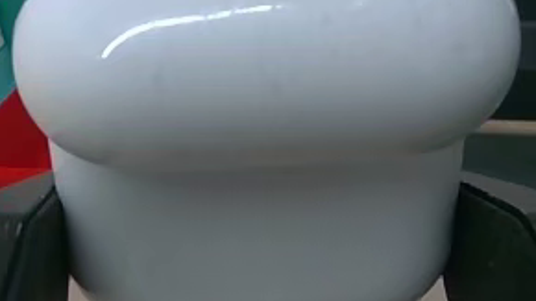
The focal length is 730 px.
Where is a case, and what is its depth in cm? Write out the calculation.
Position in the image: (267, 143)
Edges: (52, 155), (474, 130)
Span in pixels = √((474 - 52)² + (155 - 130)²) = 423 px
Actual span ≈ 4.6 cm
Depth = focal length × actual span / span in pixels = 730 × 4.6 / 423 = 7.9 cm
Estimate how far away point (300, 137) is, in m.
0.072
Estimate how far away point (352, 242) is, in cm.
8.7
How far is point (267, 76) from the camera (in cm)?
6.9
